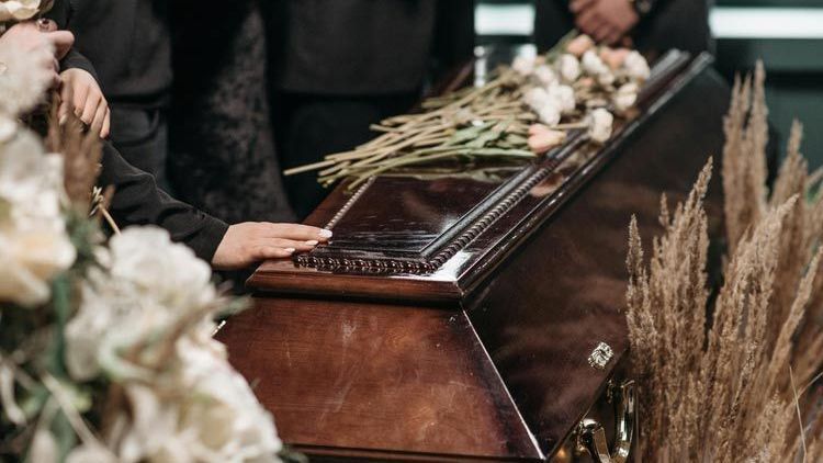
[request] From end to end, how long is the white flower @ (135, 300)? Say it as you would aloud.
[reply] thirteen centimetres
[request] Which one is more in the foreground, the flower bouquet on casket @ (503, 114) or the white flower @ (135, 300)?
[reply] the white flower
